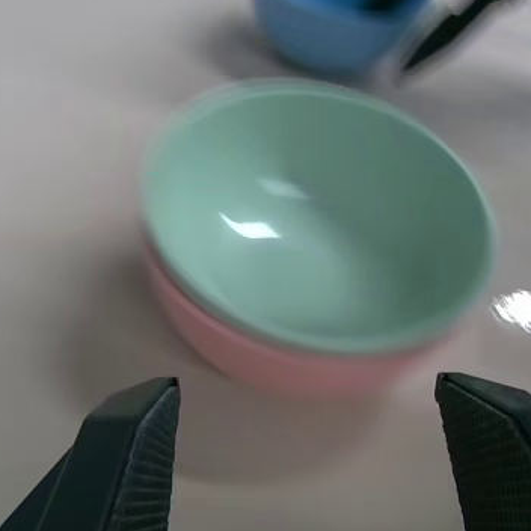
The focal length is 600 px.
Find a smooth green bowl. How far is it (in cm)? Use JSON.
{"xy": [323, 227], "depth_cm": 28.5}
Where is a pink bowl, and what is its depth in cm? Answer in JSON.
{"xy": [243, 356], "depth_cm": 20.0}
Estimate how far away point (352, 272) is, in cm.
27.6
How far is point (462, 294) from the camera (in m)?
0.22
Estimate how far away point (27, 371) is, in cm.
23.3
